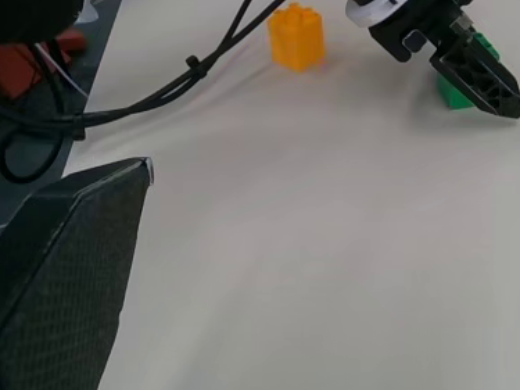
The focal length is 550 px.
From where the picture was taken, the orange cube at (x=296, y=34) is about 16in away.
